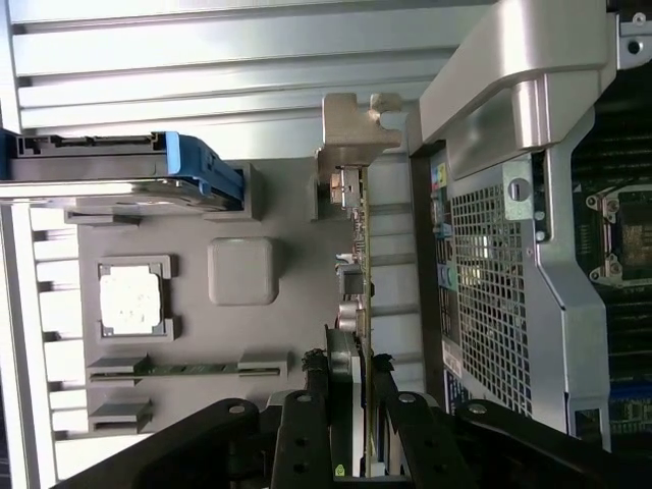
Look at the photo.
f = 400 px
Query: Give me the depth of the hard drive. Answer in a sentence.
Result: The camera is separated from the hard drive by 15.9 centimetres.
